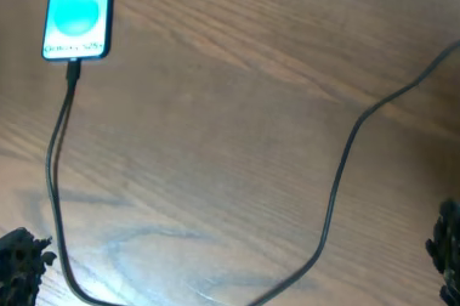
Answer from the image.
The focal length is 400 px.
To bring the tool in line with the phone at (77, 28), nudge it left.
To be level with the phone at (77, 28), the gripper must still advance 37.3 cm.
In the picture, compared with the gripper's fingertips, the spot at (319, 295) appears lower.
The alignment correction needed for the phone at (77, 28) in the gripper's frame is 16.7 cm left and 3.4 cm down.
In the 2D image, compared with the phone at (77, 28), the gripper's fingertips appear lower.
